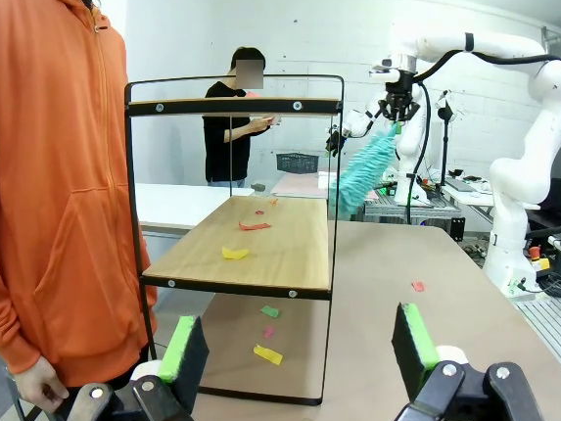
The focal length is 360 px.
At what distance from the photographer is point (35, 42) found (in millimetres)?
370

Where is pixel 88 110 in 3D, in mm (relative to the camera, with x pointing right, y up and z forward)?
(-304, 160, 493)

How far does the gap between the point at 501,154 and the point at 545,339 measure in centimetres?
334.7

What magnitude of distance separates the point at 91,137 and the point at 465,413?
57.6 cm

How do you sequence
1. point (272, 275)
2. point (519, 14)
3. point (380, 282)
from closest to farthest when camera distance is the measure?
point (272, 275), point (380, 282), point (519, 14)

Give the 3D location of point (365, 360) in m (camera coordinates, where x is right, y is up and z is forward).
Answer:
(0.121, -0.212, 0.462)

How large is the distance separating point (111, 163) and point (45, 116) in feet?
0.556

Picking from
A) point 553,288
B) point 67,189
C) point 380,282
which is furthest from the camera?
point 553,288

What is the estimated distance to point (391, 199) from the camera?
7.044 ft

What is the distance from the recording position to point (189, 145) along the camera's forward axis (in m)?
2.847

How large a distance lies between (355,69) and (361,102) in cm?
35.4

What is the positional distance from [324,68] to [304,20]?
55.3 cm

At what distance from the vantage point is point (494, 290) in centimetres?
65.5

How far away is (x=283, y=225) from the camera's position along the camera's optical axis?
0.532 metres

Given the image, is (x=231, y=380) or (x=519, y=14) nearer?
(x=231, y=380)

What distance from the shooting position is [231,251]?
16.72 inches

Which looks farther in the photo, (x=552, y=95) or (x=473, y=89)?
(x=473, y=89)

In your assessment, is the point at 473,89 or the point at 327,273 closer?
the point at 327,273

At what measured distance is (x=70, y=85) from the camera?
0.439m

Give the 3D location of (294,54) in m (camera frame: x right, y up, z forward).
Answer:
(0.147, 1.593, 3.389)

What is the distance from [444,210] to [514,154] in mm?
2261

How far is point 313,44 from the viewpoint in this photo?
335.4cm

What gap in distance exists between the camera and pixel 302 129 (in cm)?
354.9
